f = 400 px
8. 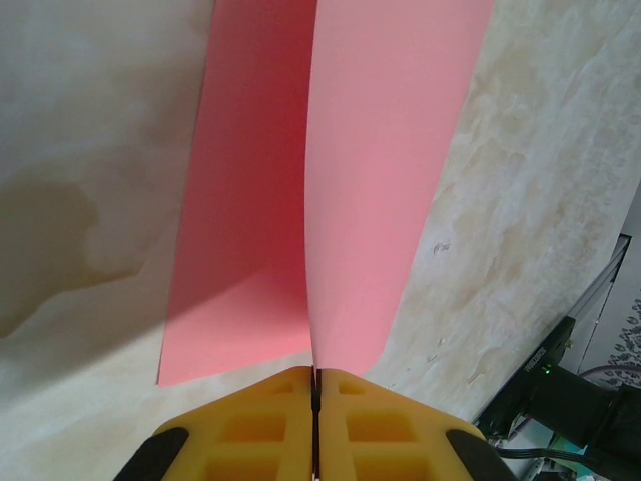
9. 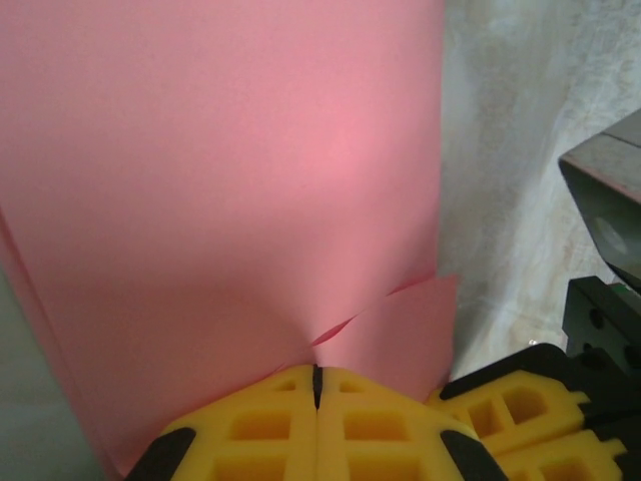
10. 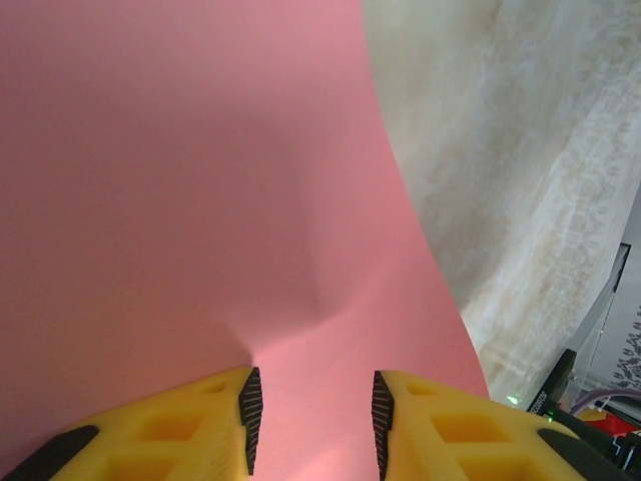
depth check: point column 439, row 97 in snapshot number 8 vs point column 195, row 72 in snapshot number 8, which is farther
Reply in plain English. Given point column 439, row 97 in snapshot number 8 and point column 195, row 72 in snapshot number 8, the farther one from the lens is point column 439, row 97 in snapshot number 8.
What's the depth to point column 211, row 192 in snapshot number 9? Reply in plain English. The depth of point column 211, row 192 in snapshot number 9 is 2.8 inches.
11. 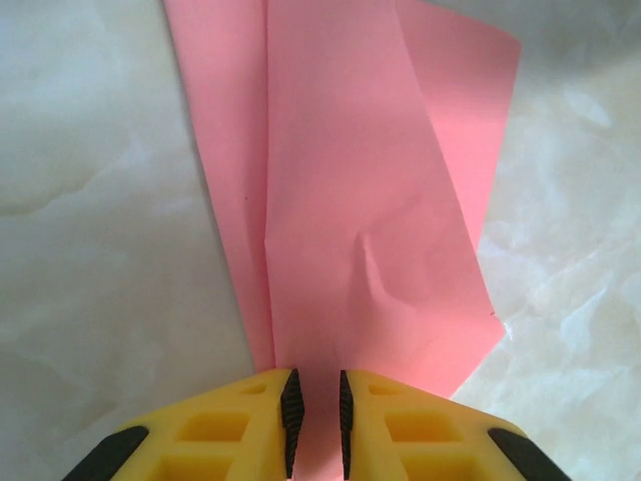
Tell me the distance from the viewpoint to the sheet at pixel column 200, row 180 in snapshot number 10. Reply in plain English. The estimated depth of the sheet at pixel column 200, row 180 in snapshot number 10 from the camera is 2.7 inches.
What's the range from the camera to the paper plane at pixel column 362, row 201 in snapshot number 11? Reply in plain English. Looking through the camera, the paper plane at pixel column 362, row 201 in snapshot number 11 is about 3.7 inches away.
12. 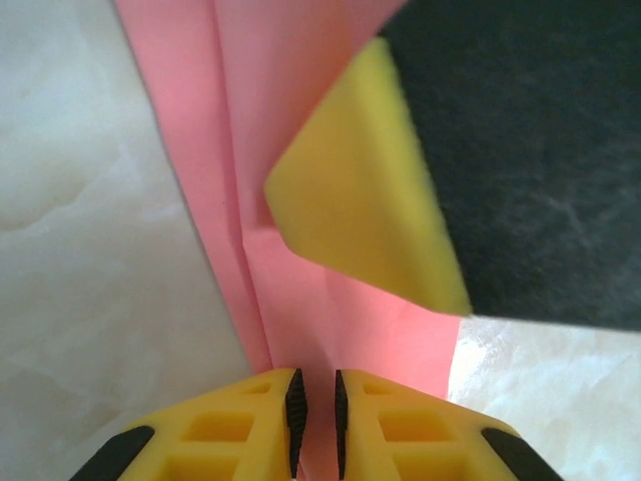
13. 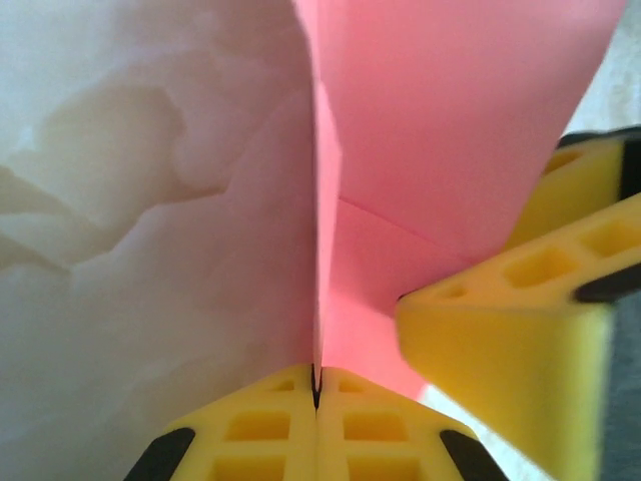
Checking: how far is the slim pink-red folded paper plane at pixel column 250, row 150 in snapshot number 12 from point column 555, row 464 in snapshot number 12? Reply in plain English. The actual distance between the slim pink-red folded paper plane at pixel column 250, row 150 in snapshot number 12 and point column 555, row 464 in snapshot number 12 is close to 4.9 inches.
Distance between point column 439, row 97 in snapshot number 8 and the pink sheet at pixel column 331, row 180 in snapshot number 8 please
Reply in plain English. From point column 439, row 97 in snapshot number 8 to the pink sheet at pixel column 331, row 180 in snapshot number 8 it is 2.2 inches.
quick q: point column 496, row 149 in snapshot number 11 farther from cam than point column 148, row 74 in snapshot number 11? Yes.
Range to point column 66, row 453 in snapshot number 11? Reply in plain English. From the lens, point column 66, row 453 in snapshot number 11 is about 3.2 inches away.
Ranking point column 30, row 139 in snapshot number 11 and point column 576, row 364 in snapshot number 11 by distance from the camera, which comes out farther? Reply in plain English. From the camera's viewpoint, the farther of point column 30, row 139 in snapshot number 11 and point column 576, row 364 in snapshot number 11 is point column 576, row 364 in snapshot number 11.
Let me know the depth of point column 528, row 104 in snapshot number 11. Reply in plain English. The camera sees point column 528, row 104 in snapshot number 11 at a depth of 4.2 inches.
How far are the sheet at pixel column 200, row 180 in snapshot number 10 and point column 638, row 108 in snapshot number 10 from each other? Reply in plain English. Taking depth into account, the sheet at pixel column 200, row 180 in snapshot number 10 and point column 638, row 108 in snapshot number 10 are 14.6 inches apart.
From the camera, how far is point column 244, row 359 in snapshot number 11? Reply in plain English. Point column 244, row 359 in snapshot number 11 lies at roughly 3.6 inches from the camera.
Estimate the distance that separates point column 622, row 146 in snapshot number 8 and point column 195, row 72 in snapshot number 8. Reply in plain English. The actual distance between point column 622, row 146 in snapshot number 8 and point column 195, row 72 in snapshot number 8 is close to 16.1 inches.
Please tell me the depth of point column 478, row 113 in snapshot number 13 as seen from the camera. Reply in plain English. Point column 478, row 113 in snapshot number 13 appears at a camera distance of 3.8 inches.
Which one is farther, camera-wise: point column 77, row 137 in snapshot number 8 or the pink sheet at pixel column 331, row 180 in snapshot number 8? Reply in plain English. As for point column 77, row 137 in snapshot number 8 and the pink sheet at pixel column 331, row 180 in snapshot number 8, the farther away is the pink sheet at pixel column 331, row 180 in snapshot number 8.
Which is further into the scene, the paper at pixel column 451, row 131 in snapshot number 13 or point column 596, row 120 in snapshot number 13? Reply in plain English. Looking at the paper at pixel column 451, row 131 in snapshot number 13 and point column 596, row 120 in snapshot number 13, the one further back is point column 596, row 120 in snapshot number 13.
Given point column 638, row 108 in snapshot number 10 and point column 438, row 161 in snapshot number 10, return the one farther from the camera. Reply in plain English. When point column 638, row 108 in snapshot number 10 and point column 438, row 161 in snapshot number 10 are compared by camera distance, the farther is point column 638, row 108 in snapshot number 10.
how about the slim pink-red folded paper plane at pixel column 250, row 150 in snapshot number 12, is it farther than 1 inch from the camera Yes.
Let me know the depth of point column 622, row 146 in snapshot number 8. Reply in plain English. Point column 622, row 146 in snapshot number 8 appears at a camera distance of 13.9 inches.
